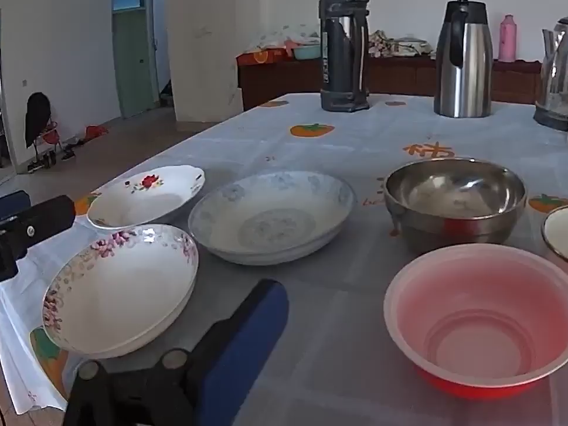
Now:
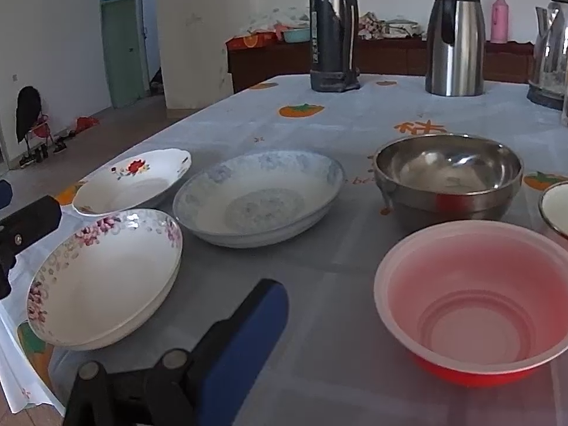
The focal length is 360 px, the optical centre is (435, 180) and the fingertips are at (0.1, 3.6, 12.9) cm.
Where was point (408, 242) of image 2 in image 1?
[416, 264]
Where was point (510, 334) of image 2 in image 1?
[512, 351]
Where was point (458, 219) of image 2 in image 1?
[464, 242]
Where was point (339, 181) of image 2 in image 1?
[349, 203]
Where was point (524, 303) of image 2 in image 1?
[525, 322]
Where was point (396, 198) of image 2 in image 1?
[405, 221]
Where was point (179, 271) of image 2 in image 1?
[195, 286]
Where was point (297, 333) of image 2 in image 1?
[309, 347]
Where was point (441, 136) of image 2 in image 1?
[449, 160]
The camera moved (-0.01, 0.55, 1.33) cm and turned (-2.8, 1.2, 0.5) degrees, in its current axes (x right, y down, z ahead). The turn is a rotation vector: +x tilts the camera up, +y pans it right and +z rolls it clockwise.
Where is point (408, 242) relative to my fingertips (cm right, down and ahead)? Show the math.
Match in image 1: (416, 264)
Lens distortion: small
With the camera's turn undone = (416, 264) rotated by (2.8, -1.2, -0.5) degrees = (409, 246)
Shift in y = 246 - 242 = 4 px, too small to triangulate
Estimated depth ≈ 21.3 cm
Right of the camera = (x - centre x) · depth / focal length = (408 - 435) · 21.3 / 360 = -1.6 cm
Down from the camera = (y - centre y) · depth / focal length = (242 - 180) · 21.3 / 360 = 3.7 cm
Offset = (right, down, depth) - fingertips = (-1.6, 3.7, 21.3) - (0.1, 3.6, 12.9) = (-1.7, 0.1, 8.4) cm
Between the fingers? no
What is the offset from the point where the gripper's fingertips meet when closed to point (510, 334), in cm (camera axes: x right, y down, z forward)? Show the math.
Match in image 1: (512, 351)
Lens distortion: too large to triangulate
Estimated depth ≈ 20.7 cm
Right of the camera ≈ 4.7 cm
Down from the camera ≈ 9.7 cm
Offset = (right, down, depth) - fingertips = (4.7, 9.7, 20.7) - (0.1, 3.6, 12.9) = (4.6, 6.1, 7.8) cm
Between the fingers? no
